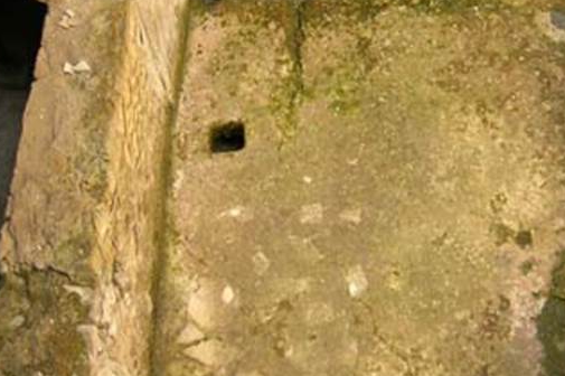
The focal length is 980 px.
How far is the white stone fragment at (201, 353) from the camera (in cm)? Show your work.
Endpoints: (184, 353), (223, 353)
Real size ≈ 16.1 cm
Size in pixels = 223 - 184 = 39 px
Depth = focal length * real size / size in pixels = 980 * 16.1 / 39 = 404.6 cm
